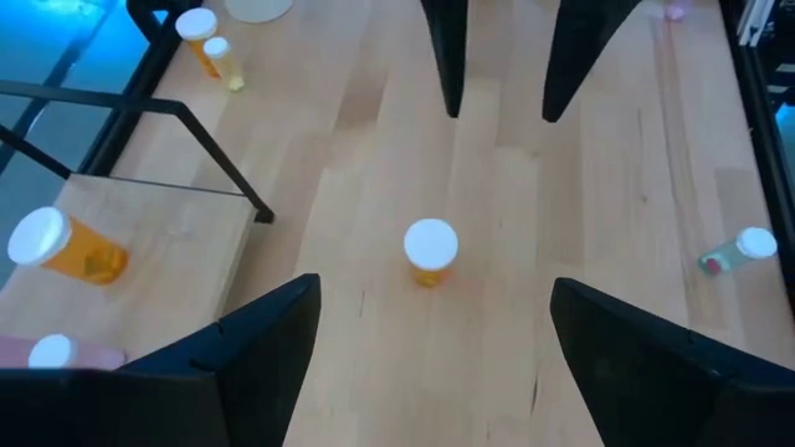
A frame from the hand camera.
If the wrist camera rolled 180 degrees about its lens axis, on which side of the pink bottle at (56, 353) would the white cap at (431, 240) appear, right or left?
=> Left
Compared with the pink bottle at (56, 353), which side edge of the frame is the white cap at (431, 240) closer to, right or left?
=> Right
